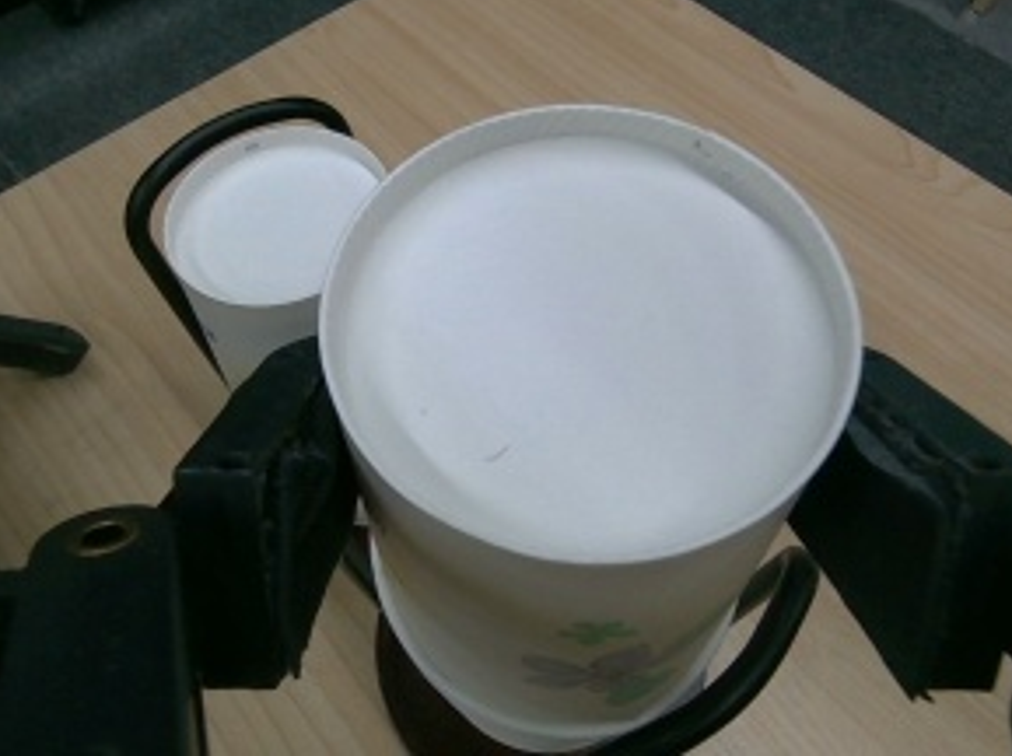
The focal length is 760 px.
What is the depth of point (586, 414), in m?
0.079
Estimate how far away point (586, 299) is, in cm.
8.6
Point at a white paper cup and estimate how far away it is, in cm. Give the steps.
Pixel: (267, 201)
Edge pixels: (210, 343), (301, 127)
Size in the image = √((301 − 210)² + (343 − 127)²) = 234 px
True size ≈ 5.8 cm
Depth = focal length × true size ÷ size in the image = 760 × 5.8 ÷ 234 = 18.8 cm
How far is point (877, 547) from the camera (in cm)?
7.8
